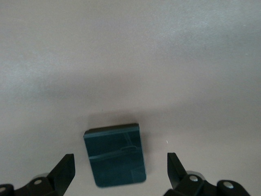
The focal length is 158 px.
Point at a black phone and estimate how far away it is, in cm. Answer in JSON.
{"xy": [115, 155], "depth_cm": 20.1}
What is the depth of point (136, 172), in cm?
20.8
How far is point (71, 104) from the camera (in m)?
0.201
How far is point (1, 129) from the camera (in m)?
0.209
